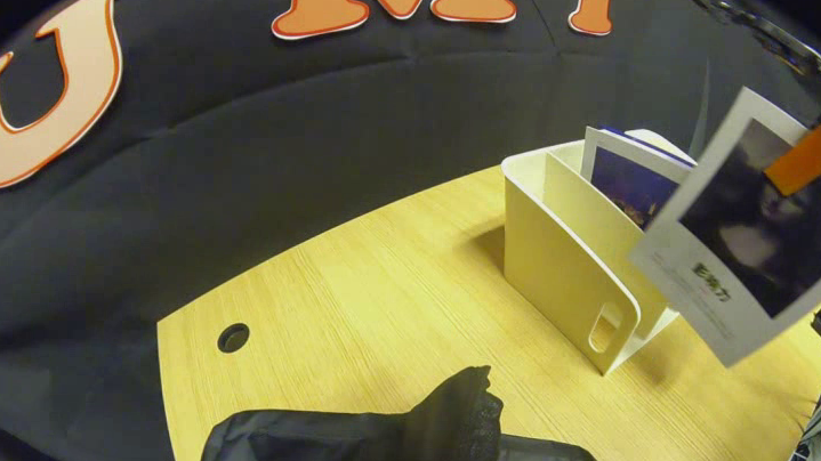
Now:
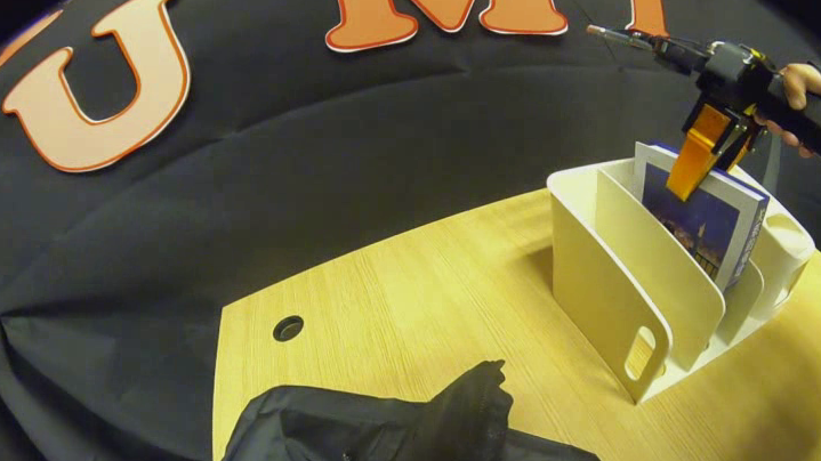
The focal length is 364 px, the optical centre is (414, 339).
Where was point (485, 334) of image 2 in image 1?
[444, 323]
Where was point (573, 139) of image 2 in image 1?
[507, 123]
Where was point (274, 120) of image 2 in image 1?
[207, 113]
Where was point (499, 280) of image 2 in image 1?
[448, 265]
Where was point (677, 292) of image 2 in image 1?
[636, 267]
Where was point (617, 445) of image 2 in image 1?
[592, 416]
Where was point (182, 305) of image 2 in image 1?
[114, 324]
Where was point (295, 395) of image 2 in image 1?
[261, 418]
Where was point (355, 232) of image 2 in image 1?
[291, 228]
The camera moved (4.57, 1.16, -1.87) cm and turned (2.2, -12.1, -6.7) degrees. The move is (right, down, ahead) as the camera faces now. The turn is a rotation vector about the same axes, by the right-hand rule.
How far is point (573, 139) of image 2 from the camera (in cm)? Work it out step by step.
In image 1: (507, 123)
Lens distortion: too large to triangulate
Estimated depth: about 54.9 cm
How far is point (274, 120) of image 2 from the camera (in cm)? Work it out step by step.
In image 1: (207, 113)
Lens distortion: too large to triangulate
Estimated depth: about 38.3 cm
